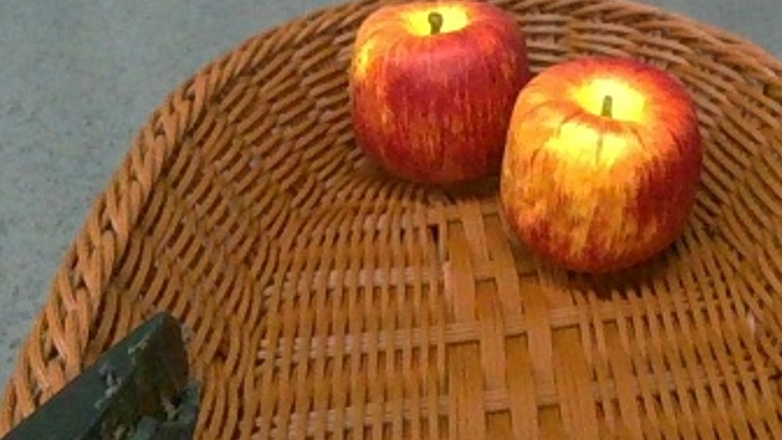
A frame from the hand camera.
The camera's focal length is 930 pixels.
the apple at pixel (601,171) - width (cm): 6.3
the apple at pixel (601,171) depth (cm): 28.5
